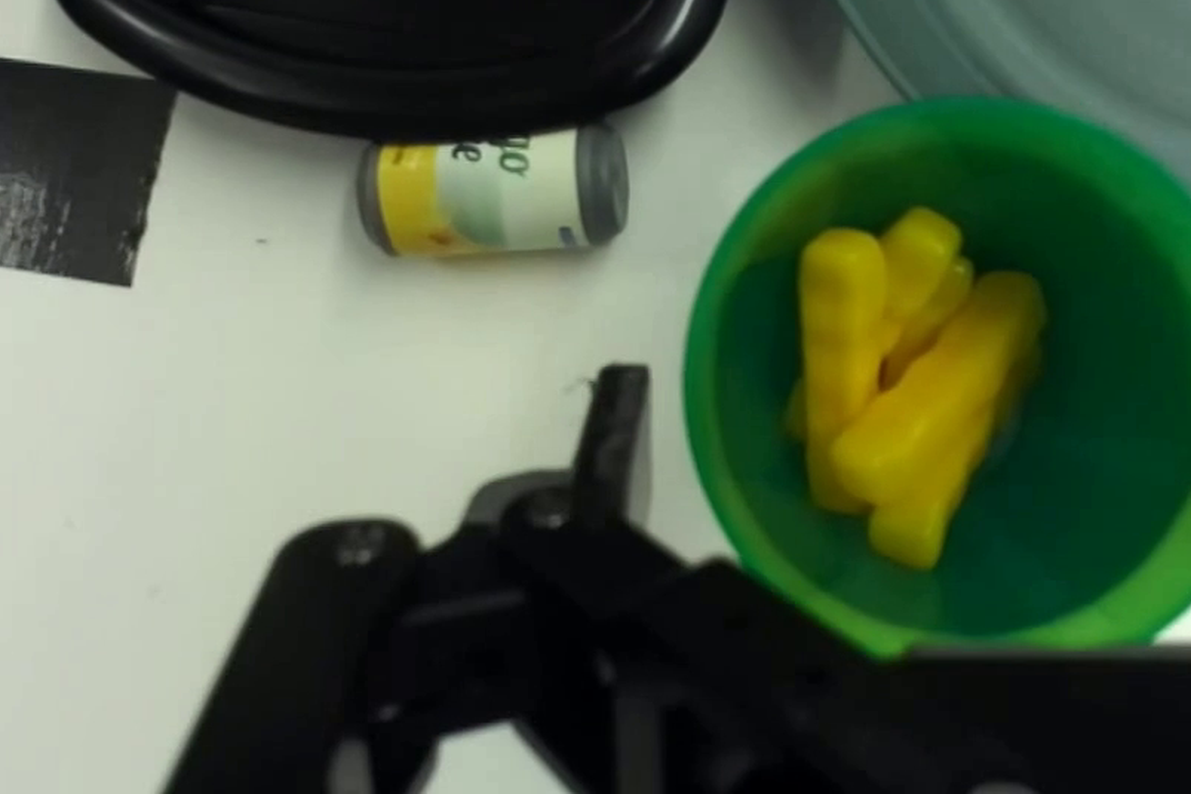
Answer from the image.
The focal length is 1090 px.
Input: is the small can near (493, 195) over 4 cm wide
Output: No.
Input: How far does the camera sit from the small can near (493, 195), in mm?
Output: In this image, the depth of the small can near (493, 195) is roughly 225 mm.
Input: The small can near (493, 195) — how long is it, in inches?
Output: Measured along its longest side, the small can near (493, 195) is about 2.2 in.
